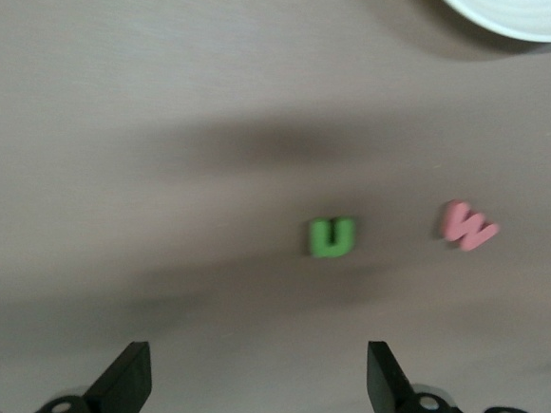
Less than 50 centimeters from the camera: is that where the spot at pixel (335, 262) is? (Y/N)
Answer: Y
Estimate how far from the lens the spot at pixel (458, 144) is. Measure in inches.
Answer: 9
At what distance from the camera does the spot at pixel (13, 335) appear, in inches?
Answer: 9
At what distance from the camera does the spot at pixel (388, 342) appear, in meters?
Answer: 0.26
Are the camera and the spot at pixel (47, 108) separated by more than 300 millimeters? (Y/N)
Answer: N
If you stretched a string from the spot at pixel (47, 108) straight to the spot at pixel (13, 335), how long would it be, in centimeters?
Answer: 15
